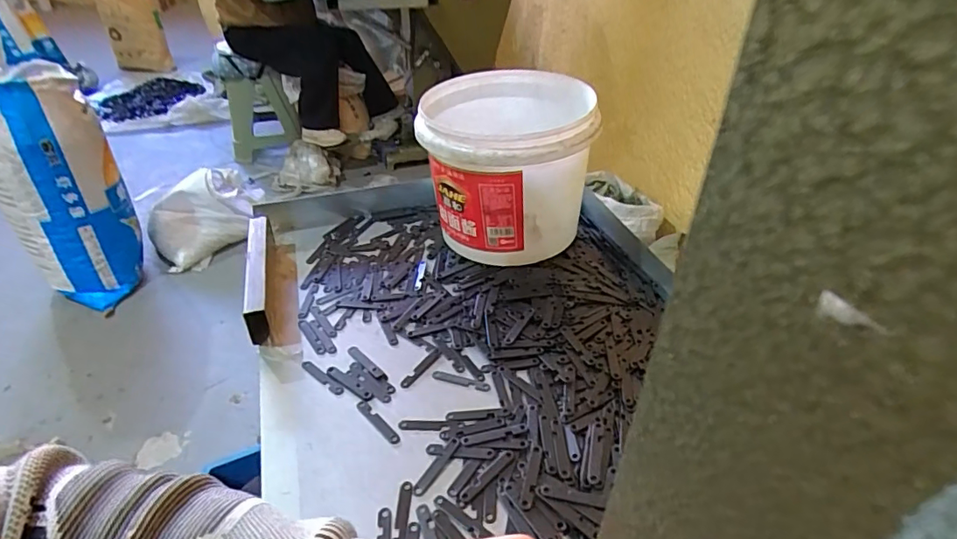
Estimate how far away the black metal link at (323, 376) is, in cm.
46.1
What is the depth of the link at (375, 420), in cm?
42.6
